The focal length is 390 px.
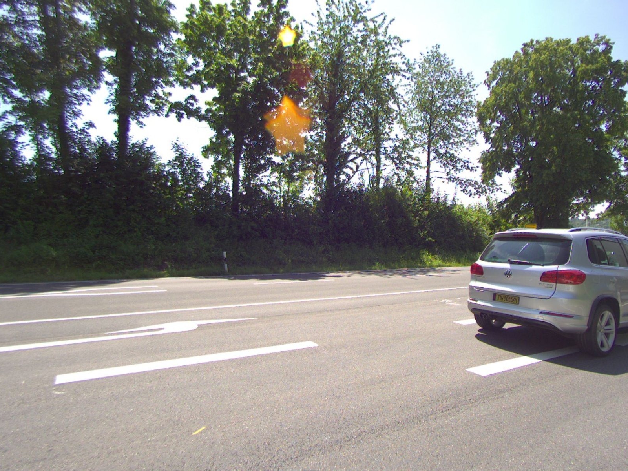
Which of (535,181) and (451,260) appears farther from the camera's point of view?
(535,181)

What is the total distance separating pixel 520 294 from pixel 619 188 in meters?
52.7

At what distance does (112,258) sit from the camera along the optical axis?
53.3 feet

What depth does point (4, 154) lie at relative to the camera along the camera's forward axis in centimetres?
1557

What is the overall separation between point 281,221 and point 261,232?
129cm

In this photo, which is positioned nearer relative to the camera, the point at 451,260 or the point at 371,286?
the point at 451,260

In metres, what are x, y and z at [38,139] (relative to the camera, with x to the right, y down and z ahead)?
(-12.55, -4.21, 17.66)

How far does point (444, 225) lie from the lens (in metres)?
30.2

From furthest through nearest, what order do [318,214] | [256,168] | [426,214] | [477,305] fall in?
1. [426,214]
2. [318,214]
3. [256,168]
4. [477,305]

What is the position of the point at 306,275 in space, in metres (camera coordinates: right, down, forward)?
(-0.28, 1.43, 14.40)

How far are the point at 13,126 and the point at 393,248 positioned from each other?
20897 mm

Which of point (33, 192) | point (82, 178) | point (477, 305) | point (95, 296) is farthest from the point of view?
point (82, 178)

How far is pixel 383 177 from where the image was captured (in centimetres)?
2799

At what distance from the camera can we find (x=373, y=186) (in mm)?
28495

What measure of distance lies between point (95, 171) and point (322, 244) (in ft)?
39.6

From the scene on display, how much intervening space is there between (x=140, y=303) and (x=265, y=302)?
2507mm

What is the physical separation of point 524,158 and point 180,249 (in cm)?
2778

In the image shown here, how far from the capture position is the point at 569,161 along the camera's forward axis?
29.4m

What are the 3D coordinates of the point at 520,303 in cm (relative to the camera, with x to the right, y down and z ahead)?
(246, 79, 461)

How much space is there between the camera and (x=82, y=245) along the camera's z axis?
15749mm

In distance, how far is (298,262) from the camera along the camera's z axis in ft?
68.1

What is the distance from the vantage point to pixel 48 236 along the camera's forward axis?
15653mm

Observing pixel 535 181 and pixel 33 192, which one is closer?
pixel 33 192
